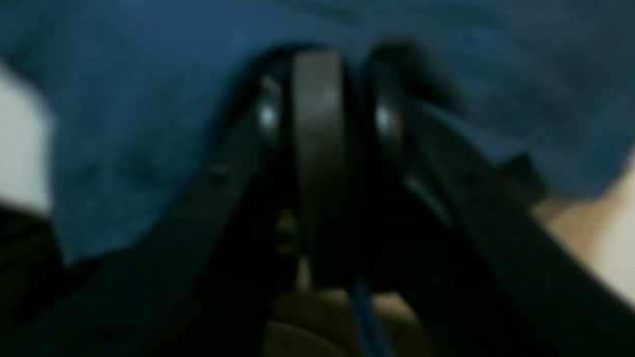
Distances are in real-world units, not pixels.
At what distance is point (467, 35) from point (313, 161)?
0.375 ft

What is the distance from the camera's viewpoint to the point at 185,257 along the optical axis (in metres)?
0.070

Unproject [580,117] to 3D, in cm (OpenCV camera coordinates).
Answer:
(9.6, -2.3, 19.9)

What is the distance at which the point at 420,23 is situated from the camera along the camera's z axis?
18.7cm

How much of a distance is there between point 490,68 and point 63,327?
15.9 centimetres

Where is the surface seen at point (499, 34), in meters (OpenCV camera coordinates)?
(0.062, -0.049, 0.185)

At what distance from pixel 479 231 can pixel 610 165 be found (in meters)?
0.159

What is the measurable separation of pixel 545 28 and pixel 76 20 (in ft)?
0.505

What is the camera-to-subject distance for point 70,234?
16.9 centimetres

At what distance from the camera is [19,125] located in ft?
0.594

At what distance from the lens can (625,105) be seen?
0.206 meters

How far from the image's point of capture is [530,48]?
7.27 inches

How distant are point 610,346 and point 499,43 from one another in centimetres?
14.8

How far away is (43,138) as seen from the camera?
18.0 cm

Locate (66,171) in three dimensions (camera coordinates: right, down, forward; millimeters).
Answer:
(-72, -3, 168)

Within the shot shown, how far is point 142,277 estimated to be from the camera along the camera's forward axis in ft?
0.219

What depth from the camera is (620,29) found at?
20.5 centimetres

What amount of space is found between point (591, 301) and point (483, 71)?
0.445ft
